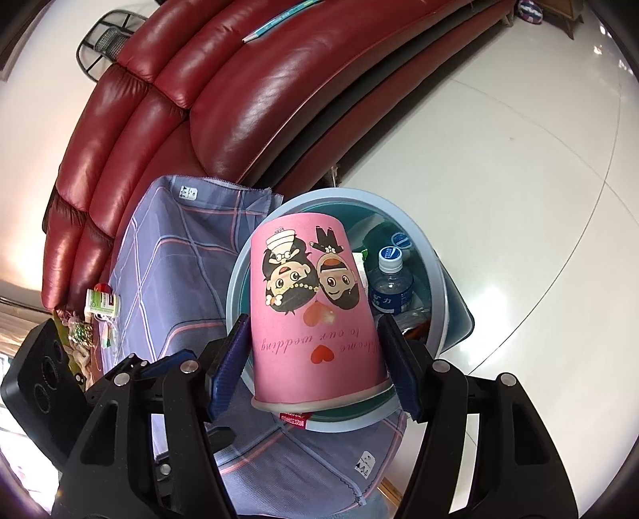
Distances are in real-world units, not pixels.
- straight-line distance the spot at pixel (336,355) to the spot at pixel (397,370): 0.025 metres
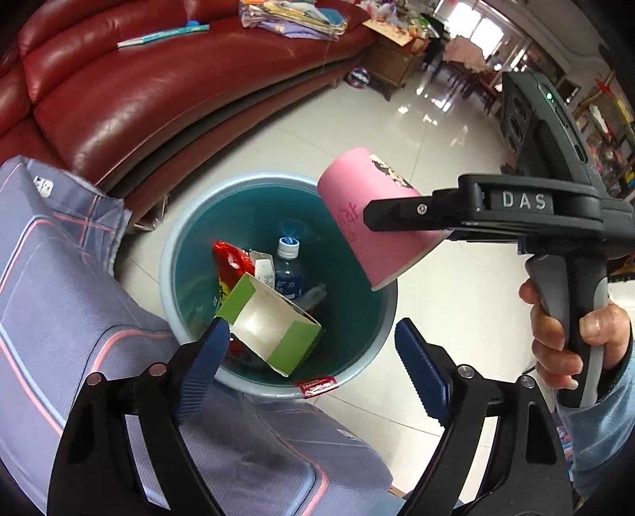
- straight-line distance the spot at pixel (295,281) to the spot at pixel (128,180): 0.414 metres
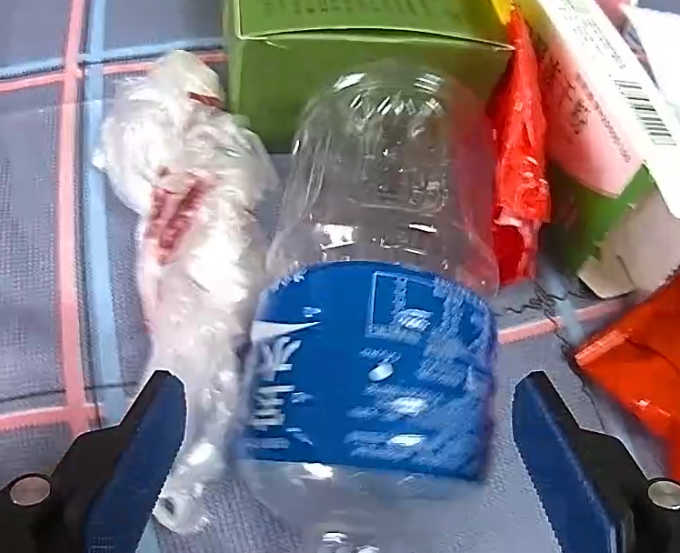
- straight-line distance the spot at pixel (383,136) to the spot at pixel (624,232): 0.093 metres
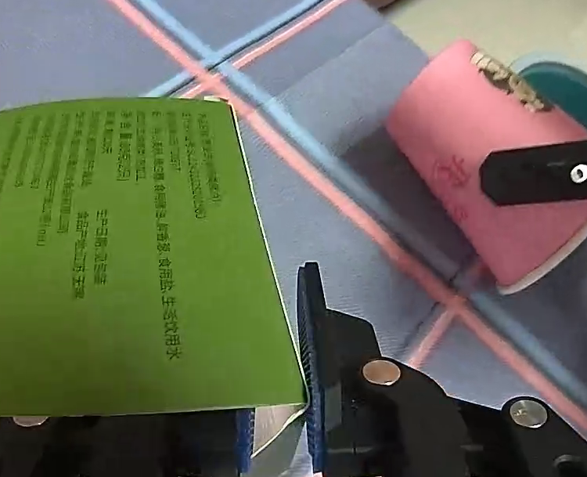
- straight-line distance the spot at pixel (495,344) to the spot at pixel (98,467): 0.177 metres
